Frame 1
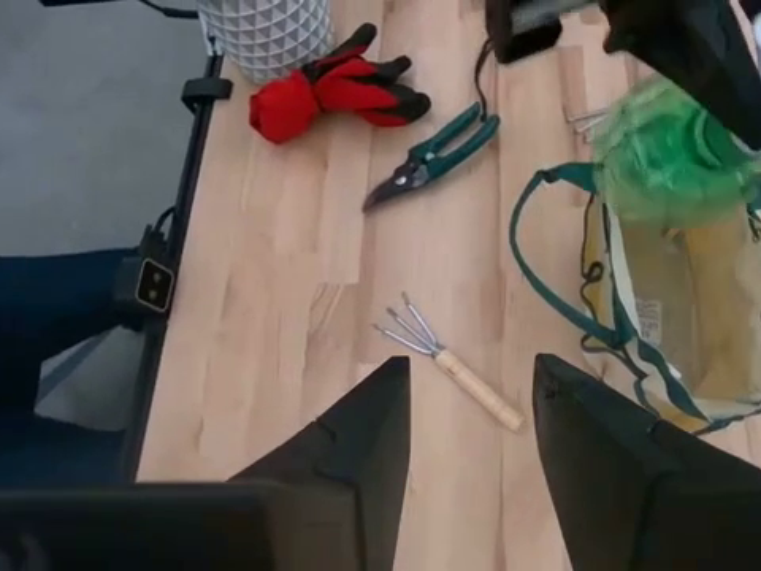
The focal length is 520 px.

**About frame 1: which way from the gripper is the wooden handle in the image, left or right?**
right

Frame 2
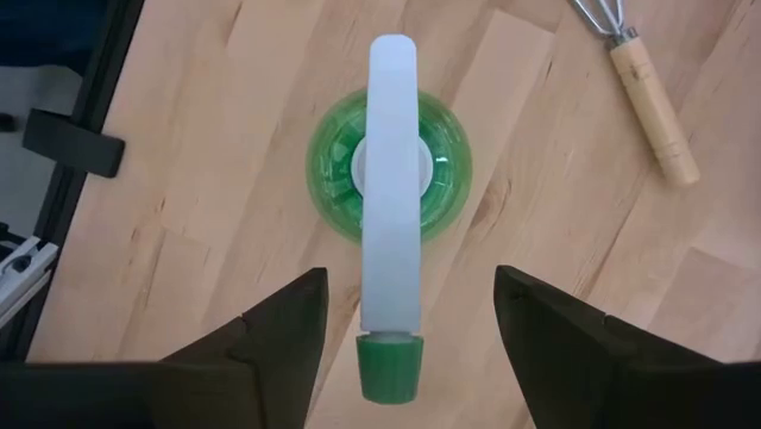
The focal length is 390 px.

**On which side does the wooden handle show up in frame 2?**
right

